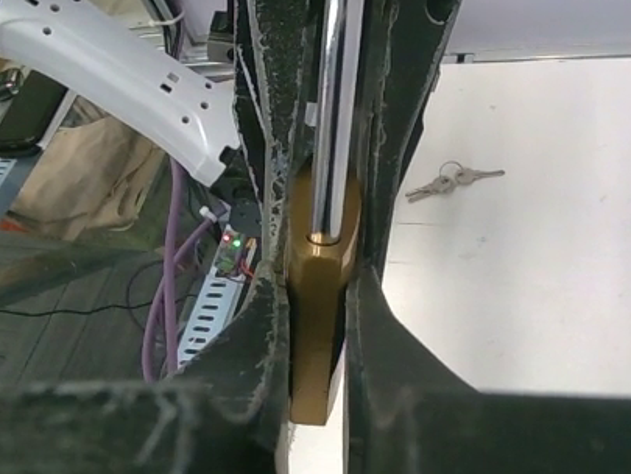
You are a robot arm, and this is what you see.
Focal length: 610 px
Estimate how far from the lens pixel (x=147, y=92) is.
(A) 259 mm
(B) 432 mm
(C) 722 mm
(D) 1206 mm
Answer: B
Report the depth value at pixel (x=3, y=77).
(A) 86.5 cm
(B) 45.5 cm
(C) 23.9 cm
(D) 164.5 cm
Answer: A
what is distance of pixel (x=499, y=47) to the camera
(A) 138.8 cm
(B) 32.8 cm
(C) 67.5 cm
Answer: C
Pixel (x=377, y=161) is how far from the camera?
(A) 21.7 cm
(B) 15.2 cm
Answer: B
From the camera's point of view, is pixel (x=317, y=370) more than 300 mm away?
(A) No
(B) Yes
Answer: A
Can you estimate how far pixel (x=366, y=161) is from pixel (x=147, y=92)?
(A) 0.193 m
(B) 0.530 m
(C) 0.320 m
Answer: C
